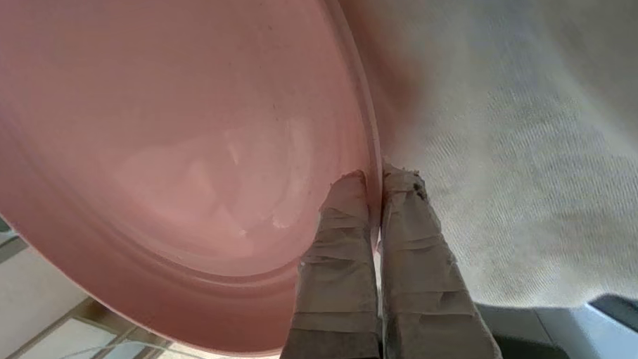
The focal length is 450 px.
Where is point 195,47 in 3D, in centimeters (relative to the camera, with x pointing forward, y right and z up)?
(16.5, -4.3, 4.7)

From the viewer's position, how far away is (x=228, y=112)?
0.572 feet

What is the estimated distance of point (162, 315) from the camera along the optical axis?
0.214 m

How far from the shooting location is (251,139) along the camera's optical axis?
0.575 ft

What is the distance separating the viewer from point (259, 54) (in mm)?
149

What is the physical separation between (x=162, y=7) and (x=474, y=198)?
0.409 feet

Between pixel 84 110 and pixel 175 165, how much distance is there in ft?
0.156

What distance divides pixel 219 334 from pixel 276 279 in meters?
0.037

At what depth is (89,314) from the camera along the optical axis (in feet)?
5.458

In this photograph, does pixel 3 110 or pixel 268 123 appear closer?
pixel 268 123

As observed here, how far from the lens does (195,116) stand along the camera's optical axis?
0.184 meters

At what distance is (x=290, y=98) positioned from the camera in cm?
15.1

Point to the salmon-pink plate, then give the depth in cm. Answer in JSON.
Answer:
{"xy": [131, 142], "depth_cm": 20.7}

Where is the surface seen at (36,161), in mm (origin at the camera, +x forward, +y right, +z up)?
(217, -133, 8)

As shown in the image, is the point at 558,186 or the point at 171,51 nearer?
the point at 558,186

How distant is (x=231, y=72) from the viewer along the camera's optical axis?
0.533ft

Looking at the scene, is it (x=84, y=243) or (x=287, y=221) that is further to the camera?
(x=84, y=243)
